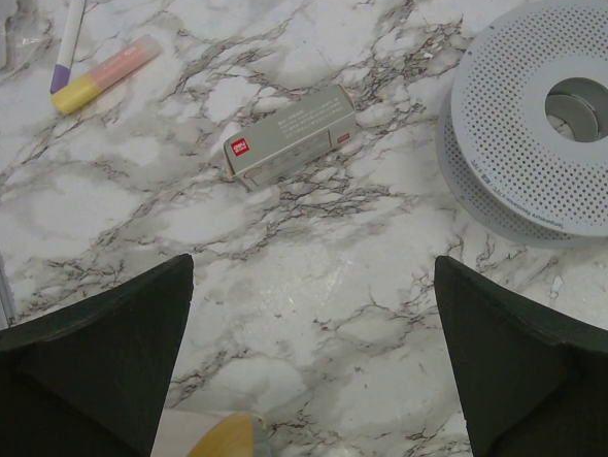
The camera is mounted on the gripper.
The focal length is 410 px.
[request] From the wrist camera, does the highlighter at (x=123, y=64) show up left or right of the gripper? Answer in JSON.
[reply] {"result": "left"}
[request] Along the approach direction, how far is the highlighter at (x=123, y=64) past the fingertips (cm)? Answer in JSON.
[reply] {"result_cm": 29.9}
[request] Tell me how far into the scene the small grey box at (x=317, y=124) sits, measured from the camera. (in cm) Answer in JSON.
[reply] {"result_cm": 33.3}
